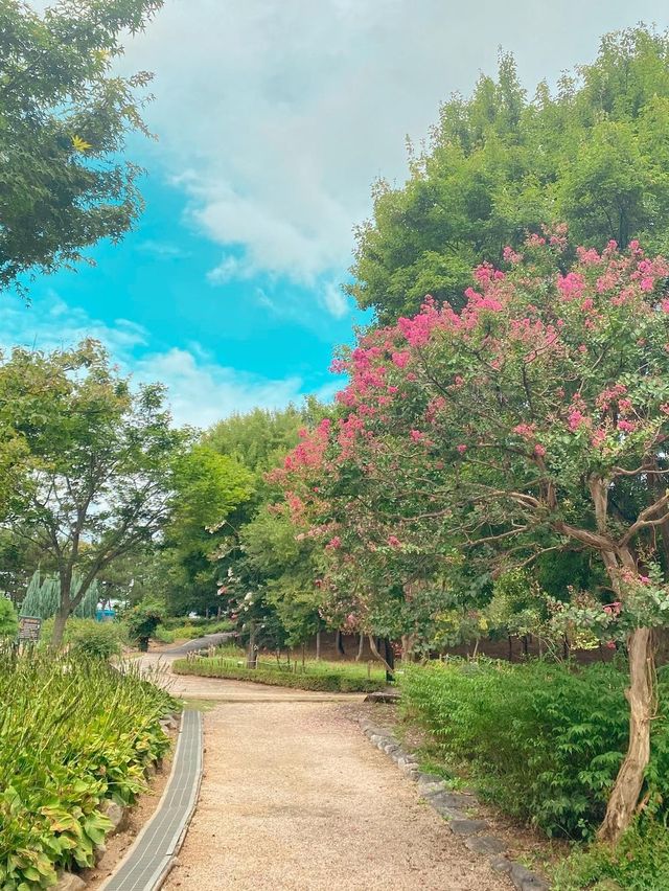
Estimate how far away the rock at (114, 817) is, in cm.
490.8
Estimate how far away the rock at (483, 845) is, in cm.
503.5
